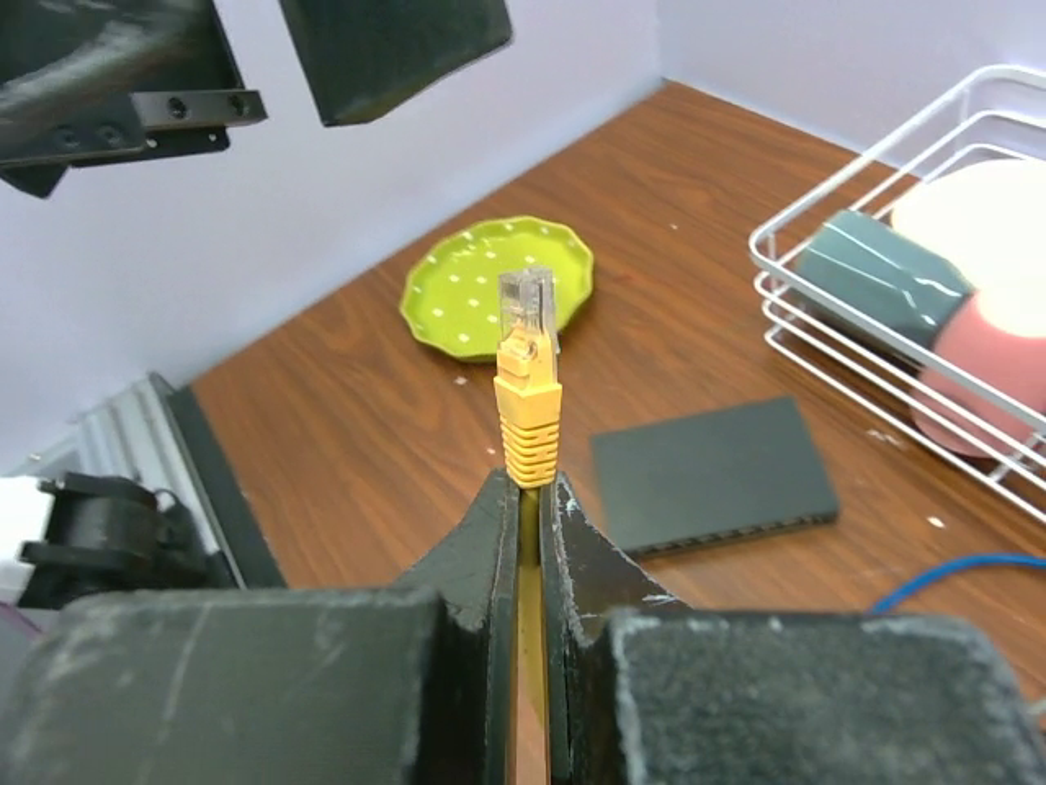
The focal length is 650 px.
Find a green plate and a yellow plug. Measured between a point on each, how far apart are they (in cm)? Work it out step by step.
Green plate: pixel (448, 306), depth ≈ 65.1 cm
Yellow plug: pixel (528, 391), depth ≈ 12.3 cm
Offset across the image ≈ 12.9 cm
Depth offset = 65.1 - 12.3 = 52.8 cm
Total distance = √(offset across the image² + depth offset²) = √(12.9² + 52.8²) = 54.4 cm
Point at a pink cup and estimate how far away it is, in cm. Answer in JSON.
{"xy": [992, 339], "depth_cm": 37.2}
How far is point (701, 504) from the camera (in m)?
0.450
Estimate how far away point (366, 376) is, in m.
0.631
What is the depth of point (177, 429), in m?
0.646
